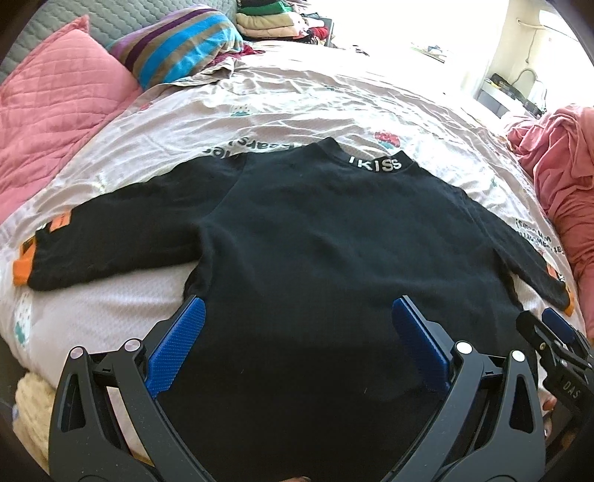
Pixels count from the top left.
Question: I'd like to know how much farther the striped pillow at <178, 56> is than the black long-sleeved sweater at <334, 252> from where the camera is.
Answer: 236 mm

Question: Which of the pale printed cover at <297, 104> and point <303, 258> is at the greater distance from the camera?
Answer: the pale printed cover at <297, 104>

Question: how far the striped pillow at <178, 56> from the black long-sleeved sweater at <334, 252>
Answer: 724 mm

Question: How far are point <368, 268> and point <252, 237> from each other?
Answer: 116 mm

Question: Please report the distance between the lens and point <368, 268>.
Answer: 215 mm

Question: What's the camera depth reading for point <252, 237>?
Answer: 213 mm

